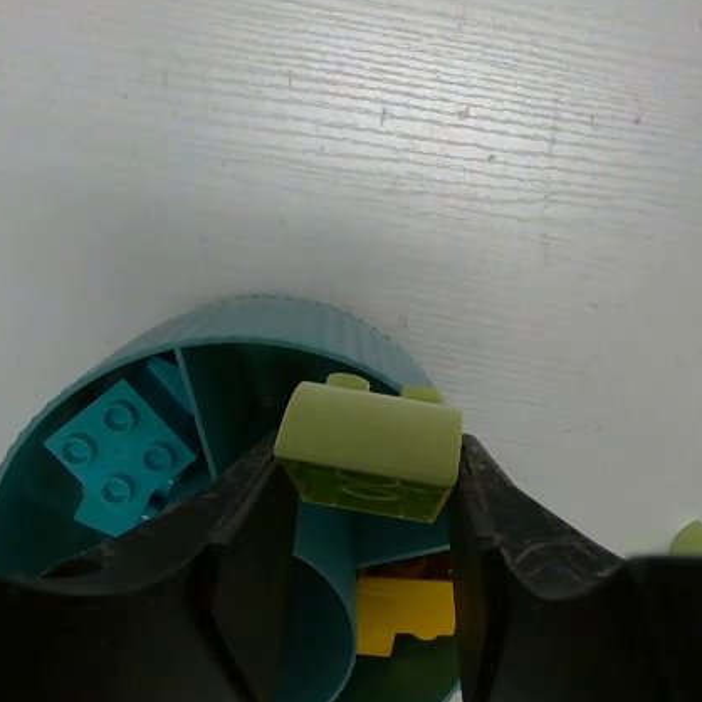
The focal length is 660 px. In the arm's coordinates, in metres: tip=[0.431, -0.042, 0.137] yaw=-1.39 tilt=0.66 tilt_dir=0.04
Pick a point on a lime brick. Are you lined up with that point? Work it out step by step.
Lime brick: at (370, 449)
Going straight down, the gripper lands at: (373, 448)
Gap right in the picture ≈ -0.003 m
Gap up in the picture ≈ 0.008 m
Picture right, in the arm's axes = (cos(yaw), sin(yaw)) = (cos(-1.39), sin(-1.39)) = (0.180, -0.984)
Picture up, in the arm's axes = (-sin(yaw), cos(yaw)) = (0.984, 0.180)
Move = gap right × picture right + gap up × picture up = -0.003 × (0.180, -0.984) + 0.008 × (0.984, 0.180) = (0.007, 0.004) m
Target = tip + move = (0.431, -0.042) + (0.007, 0.004) = (0.438, -0.038) m
Length of the move = √(0.007² + 0.004²) = 0.008 m
Lined up (within 0.02 m)? 0.008 < 0.02, so yes
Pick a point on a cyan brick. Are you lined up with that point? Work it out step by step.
Cyan brick: at (125, 449)
Going straight down, the gripper lands at: (373, 448)
Gap right in the picture ≈ -0.069 m
Gap up in the picture ≈ -0.014 m
Picture right, in the arm's axes = (cos(yaw), sin(yaw)) = (cos(-1.39), sin(-1.39)) = (0.180, -0.984)
Picture up, in the arm's axes = (-sin(yaw), cos(yaw)) = (0.984, 0.180)
Move = gap right × picture right + gap up × picture up = -0.069 × (0.180, -0.984) + (-0.014) × (0.984, 0.180) = (-0.026, 0.065) m
Target = tip + move = (0.431, -0.042) + (-0.026, 0.065) = (0.405, 0.023) m
Length of the move = √((-0.026)² + 0.065²) = 0.070 m
Lined up (within 0.02 m)? 0.070 ≥ 0.02, so no
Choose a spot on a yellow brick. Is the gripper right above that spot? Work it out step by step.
Yellow brick: at (402, 608)
Going straight down, the gripper lands at: (373, 448)
Gap right in the picture ≈ 0.011 m
Gap up in the picture ≈ -0.063 m
Picture right, in the arm's axes = (cos(yaw), sin(yaw)) = (cos(-1.39), sin(-1.39)) = (0.180, -0.984)
Picture up, in the arm's axes = (-sin(yaw), cos(yaw)) = (0.984, 0.180)
Move = gap right × picture right + gap up × picture up = 0.011 × (0.180, -0.984) + (-0.063) × (0.984, 0.180) = (-0.060, -0.022) m
Target = tip + move = (0.431, -0.042) + (-0.060, -0.022) = (0.371, -0.064) m
Length of the move = √((-0.060)² + (-0.022)²) = 0.064 m
Lined up (within 0.02 m)? 0.064 ≥ 0.02, so no
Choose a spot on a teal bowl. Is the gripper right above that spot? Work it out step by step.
Teal bowl: at (42, 452)
Going straight down, the gripper lands at: (373, 448)
Gap right in the picture ≈ -0.094 m
Gap up in the picture ≈ -0.015 m
Picture right, in the arm's axes = (cos(yaw), sin(yaw)) = (cos(-1.39), sin(-1.39)) = (0.180, -0.984)
Picture up, in the arm's axes = (-sin(yaw), cos(yaw)) = (0.984, 0.180)
Move = gap right × picture right + gap up × picture up = -0.094 × (0.180, -0.984) + (-0.015) × (0.984, 0.180) = (-0.032, 0.090) m
Target = tip + move = (0.431, -0.042) + (-0.032, 0.090) = (0.399, 0.048) m
Length of the move = √((-0.032)² + 0.090²) = 0.096 m
Lined up (within 0.02 m)? 0.096 ≥ 0.02, so no
